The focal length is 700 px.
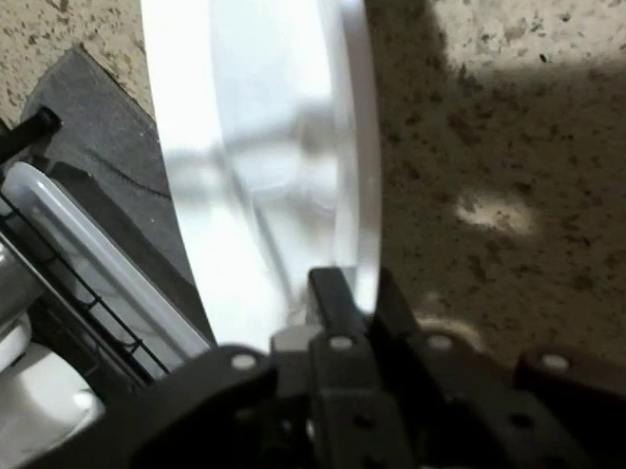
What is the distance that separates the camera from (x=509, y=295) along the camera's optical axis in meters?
0.342

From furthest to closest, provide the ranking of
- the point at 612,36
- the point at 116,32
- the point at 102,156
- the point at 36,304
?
the point at 36,304 > the point at 102,156 > the point at 116,32 > the point at 612,36

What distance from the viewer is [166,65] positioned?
0.881ft

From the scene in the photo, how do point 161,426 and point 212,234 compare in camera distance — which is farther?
point 212,234

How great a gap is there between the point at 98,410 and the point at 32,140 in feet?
0.662

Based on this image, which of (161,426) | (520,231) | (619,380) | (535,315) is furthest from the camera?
(535,315)

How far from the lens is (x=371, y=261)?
0.155 metres

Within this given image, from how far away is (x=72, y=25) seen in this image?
0.377 meters

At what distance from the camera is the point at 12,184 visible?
412mm

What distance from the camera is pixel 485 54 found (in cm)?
27.6

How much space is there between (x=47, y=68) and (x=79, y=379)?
23.5 cm

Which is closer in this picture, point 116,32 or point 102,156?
point 116,32

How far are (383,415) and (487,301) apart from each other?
259 millimetres

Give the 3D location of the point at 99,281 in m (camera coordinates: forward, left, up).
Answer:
(0.423, 0.134, -0.030)

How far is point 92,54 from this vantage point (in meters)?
0.384

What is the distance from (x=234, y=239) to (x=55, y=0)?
202mm

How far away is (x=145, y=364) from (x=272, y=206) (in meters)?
0.239

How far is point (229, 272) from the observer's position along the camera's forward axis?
271mm

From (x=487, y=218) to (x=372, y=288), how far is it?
0.178 metres

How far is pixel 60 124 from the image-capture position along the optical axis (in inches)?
16.78

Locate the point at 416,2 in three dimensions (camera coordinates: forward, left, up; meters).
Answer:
(0.276, -0.039, 0.089)

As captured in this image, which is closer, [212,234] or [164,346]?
[212,234]

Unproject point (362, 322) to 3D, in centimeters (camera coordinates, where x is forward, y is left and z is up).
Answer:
(14.8, -1.0, -1.8)
